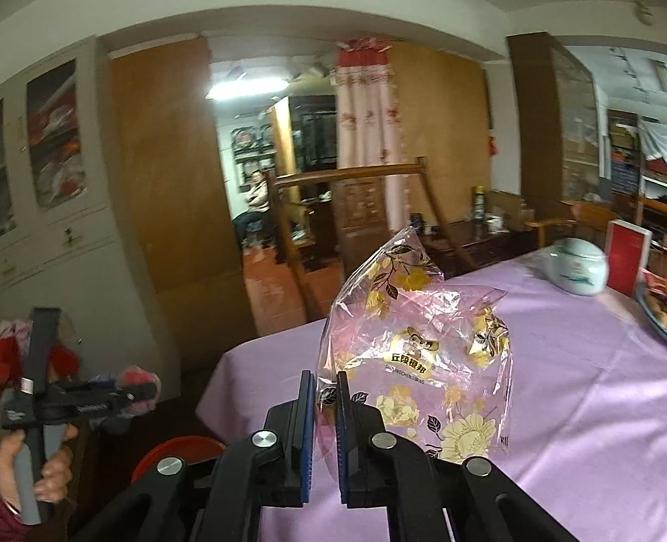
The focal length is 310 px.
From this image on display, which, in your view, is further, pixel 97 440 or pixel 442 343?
pixel 97 440

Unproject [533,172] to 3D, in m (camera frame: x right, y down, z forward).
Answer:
(1.586, -0.825, 1.982)

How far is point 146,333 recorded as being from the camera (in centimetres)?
119.8

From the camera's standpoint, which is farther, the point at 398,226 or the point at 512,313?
the point at 398,226

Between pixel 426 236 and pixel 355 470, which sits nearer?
pixel 355 470

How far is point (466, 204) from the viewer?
2302mm

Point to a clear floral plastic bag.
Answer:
(415, 358)

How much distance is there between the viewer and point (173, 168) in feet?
4.556

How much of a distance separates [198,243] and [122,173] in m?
0.584

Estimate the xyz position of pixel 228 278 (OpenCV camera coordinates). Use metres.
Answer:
(-0.598, 0.035, 1.686)

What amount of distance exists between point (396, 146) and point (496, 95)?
4.085 feet

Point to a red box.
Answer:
(627, 256)

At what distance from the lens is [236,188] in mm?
4387

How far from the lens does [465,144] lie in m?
2.131

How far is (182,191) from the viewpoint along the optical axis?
1446mm

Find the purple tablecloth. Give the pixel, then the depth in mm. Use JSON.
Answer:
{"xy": [572, 388], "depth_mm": 258}

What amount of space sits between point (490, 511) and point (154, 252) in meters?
1.741

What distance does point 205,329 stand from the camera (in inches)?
66.59

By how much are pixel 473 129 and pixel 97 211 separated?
255.4 cm

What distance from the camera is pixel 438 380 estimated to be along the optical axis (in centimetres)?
14.4

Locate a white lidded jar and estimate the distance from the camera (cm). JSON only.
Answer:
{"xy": [577, 266], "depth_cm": 43.0}
